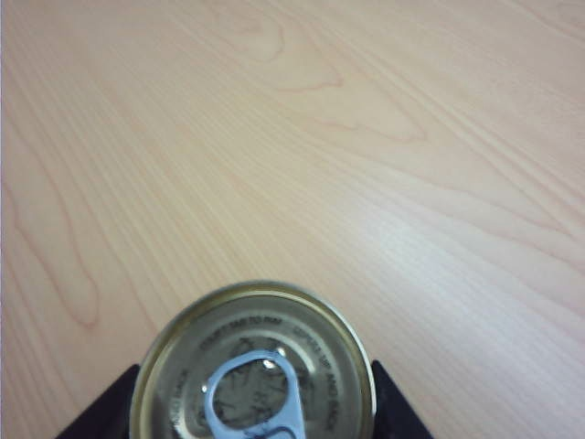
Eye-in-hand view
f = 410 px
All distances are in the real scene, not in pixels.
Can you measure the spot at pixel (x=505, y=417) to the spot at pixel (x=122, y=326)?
171 mm
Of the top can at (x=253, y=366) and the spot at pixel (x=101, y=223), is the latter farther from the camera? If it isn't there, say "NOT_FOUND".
yep
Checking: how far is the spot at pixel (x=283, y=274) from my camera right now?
207 mm
